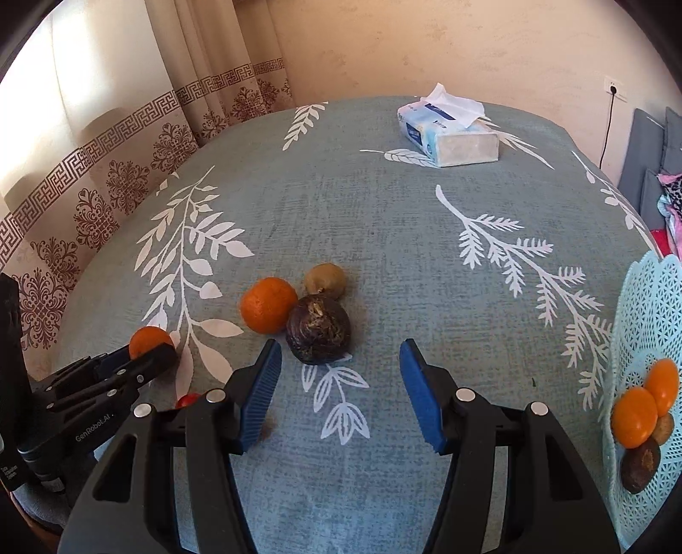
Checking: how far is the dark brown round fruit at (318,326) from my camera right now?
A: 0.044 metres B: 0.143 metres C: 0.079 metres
B: 0.143 metres

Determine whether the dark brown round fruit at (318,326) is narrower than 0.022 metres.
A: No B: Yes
A: No

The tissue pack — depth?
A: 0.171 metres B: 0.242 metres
B: 0.242 metres

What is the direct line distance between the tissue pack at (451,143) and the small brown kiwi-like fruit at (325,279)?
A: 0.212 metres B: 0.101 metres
A: 0.212 metres

